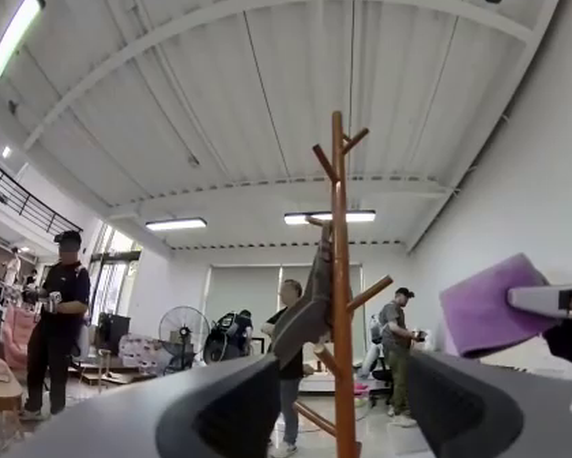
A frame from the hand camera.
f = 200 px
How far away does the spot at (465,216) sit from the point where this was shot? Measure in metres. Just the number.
1.86

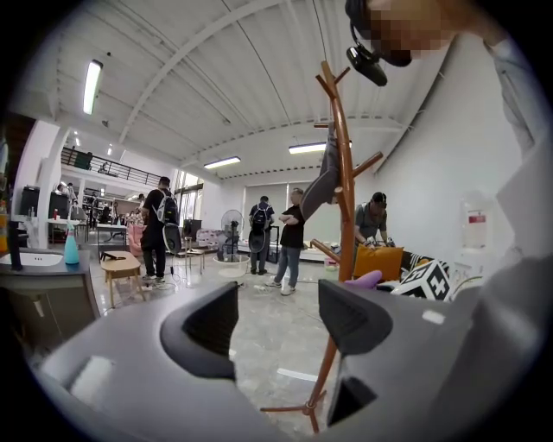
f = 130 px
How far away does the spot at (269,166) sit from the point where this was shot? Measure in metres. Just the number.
3.82

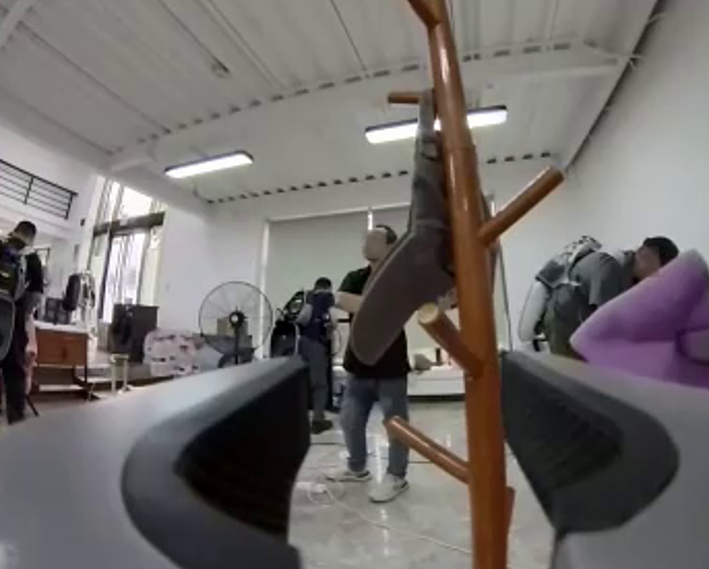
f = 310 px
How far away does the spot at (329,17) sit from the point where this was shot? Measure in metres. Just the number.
1.52

